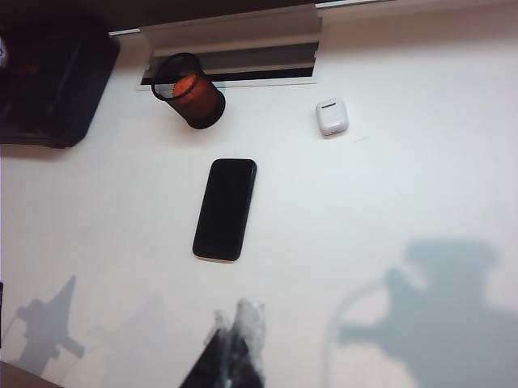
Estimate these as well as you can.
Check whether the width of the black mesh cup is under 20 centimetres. Yes.
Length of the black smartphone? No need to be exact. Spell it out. Sixteen centimetres.
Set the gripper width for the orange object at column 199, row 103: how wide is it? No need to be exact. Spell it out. Seven centimetres.
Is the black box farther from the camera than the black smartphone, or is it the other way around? The black box.
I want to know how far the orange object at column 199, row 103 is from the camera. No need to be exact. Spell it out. Sixty-two centimetres.
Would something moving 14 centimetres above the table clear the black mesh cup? Yes.
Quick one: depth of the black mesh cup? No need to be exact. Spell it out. Sixty-one centimetres.
